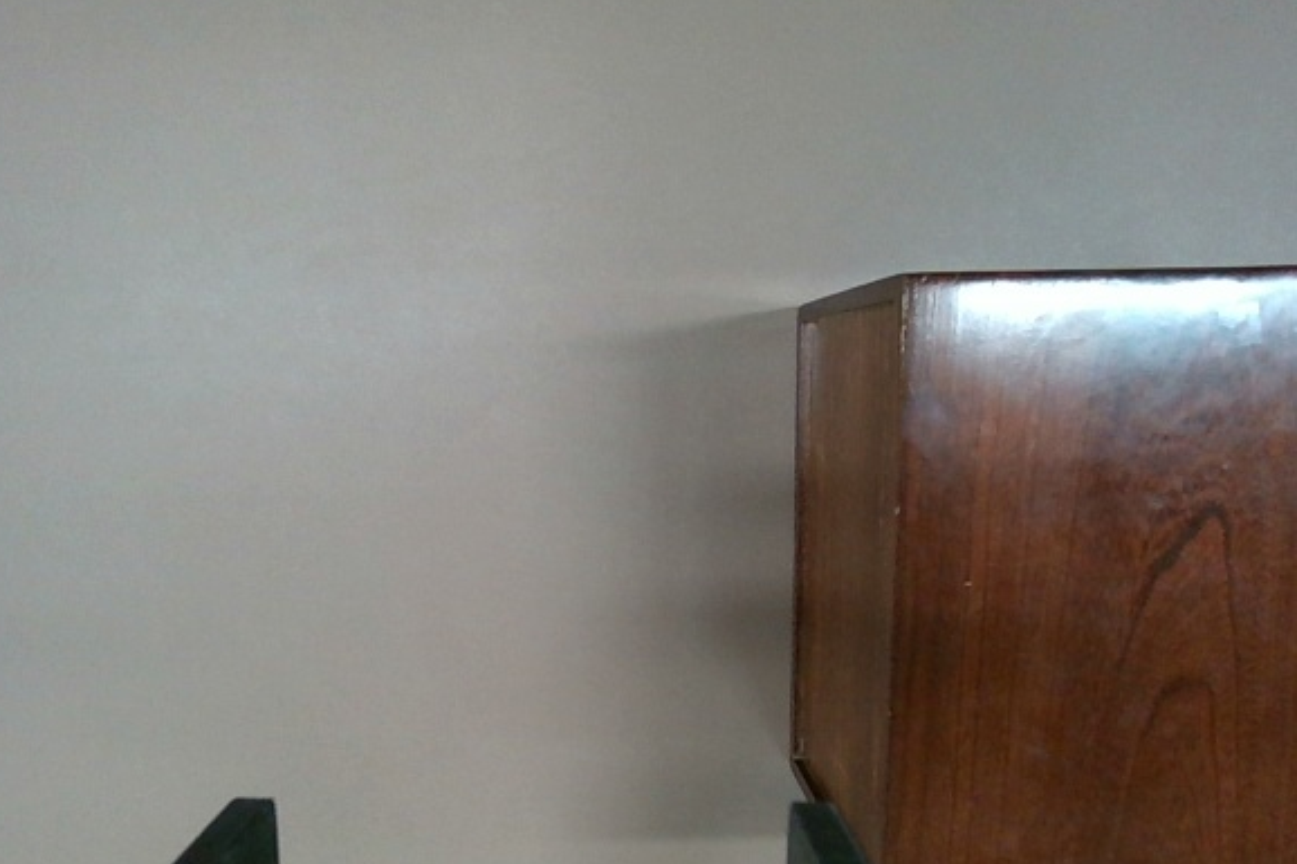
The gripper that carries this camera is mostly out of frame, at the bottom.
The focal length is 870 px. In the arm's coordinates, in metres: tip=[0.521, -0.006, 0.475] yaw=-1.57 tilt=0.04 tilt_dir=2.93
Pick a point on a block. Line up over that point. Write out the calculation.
Block: at (1044, 589)
Spot straight below the gripper: (577, 521)
Error right in the image: about 0.236 m
Error up in the image: about -0.012 m
Image right, in the arm's axes = (cos(yaw), sin(yaw)) = (cos(-1.57), sin(-1.57)) = (0.001, -1.000)
Image up, in the arm's axes = (-sin(yaw), cos(yaw)) = (1.000, 0.001)
Move = error right * image right + error up * image up = 0.236 * (0.001, -1.000) + (-0.012) * (1.000, 0.001) = (-0.012, -0.236) m
Target = tip + move = (0.521, -0.006) + (-0.012, -0.236) = (0.509, -0.242) m
Length of the move = sqrt((-0.012)^2 + (-0.236)^2) = 0.236 m
Lined up before moving (within 0.02 m)? 0.236 >= 0.02, so no
